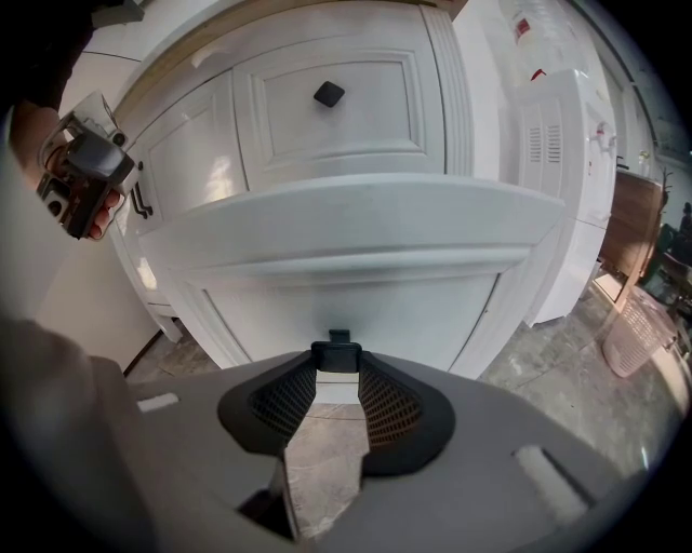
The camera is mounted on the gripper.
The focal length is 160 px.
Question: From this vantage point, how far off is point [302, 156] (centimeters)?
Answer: As far as I can tell, point [302, 156] is 19.3 centimetres from the camera.

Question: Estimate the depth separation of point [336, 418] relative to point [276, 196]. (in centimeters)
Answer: Relative to point [276, 196], point [336, 418] is further back by 22.9 centimetres.

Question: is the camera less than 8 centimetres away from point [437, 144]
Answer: no

